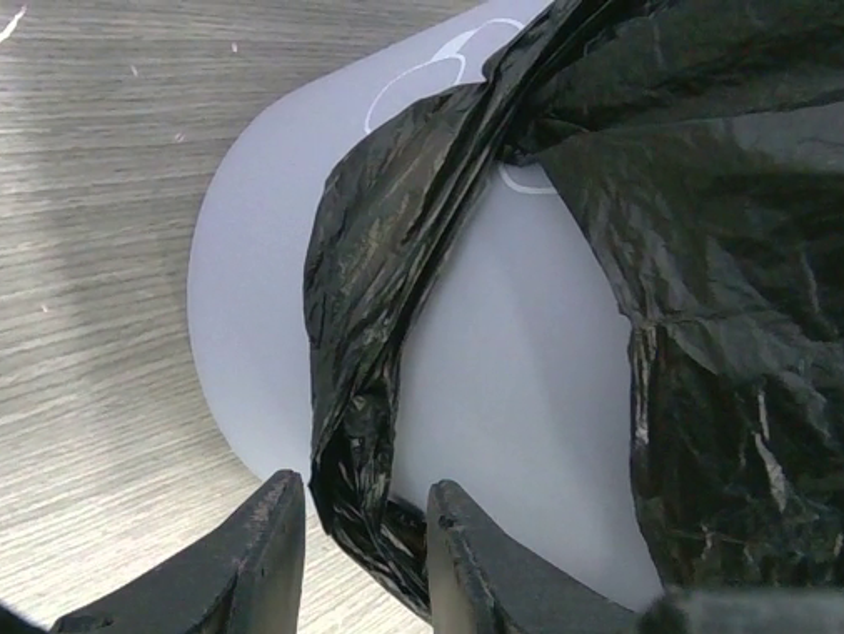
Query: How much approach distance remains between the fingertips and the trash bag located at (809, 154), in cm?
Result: 0.8 cm
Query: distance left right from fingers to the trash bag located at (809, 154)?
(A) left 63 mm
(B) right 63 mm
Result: (B)
